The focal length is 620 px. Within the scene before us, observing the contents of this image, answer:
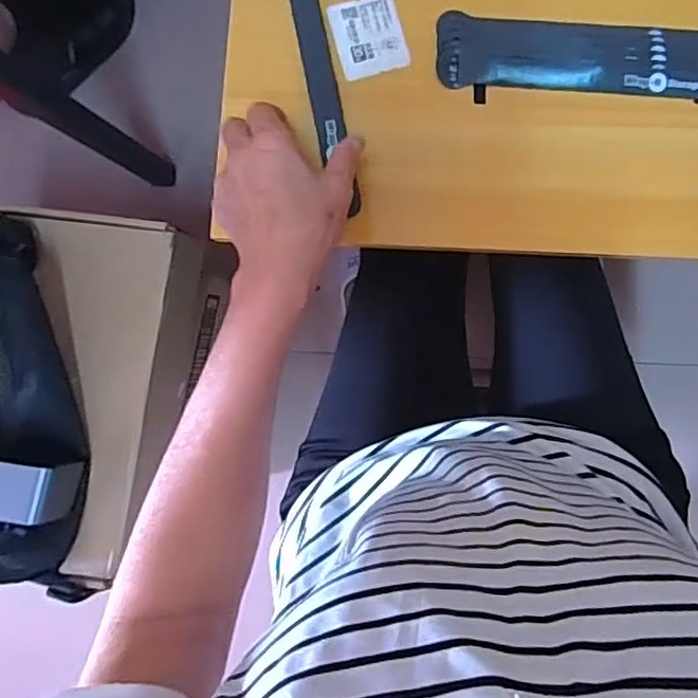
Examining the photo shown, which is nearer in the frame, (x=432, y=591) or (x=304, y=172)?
(x=432, y=591)

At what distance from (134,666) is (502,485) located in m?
0.19

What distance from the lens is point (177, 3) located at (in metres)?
1.00

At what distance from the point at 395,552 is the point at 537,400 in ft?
0.86

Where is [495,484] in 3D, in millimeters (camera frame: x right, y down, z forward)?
(85, 75, 345)

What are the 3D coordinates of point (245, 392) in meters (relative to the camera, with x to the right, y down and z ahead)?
(-0.052, 0.022, 0.360)

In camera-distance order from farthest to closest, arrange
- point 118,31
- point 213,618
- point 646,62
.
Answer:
point 118,31 → point 646,62 → point 213,618

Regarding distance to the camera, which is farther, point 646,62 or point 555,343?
point 555,343

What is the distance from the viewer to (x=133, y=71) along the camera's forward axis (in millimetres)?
1023

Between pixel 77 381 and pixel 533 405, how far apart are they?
0.41 meters

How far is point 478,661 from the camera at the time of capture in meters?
0.22

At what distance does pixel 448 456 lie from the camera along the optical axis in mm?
405

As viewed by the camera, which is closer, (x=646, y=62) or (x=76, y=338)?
(x=646, y=62)

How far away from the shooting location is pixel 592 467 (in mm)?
410

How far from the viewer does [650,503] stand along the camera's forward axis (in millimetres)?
405

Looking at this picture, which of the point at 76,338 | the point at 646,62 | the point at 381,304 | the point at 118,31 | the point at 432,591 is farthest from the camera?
the point at 118,31

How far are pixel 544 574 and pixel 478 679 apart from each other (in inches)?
2.52

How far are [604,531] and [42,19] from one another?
3.593ft

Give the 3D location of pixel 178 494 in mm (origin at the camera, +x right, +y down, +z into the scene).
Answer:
(-83, 73, 352)

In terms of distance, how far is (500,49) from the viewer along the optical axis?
40.8cm

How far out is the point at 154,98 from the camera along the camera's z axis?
1024mm

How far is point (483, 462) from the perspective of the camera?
1.242ft

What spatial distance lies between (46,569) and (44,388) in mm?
156
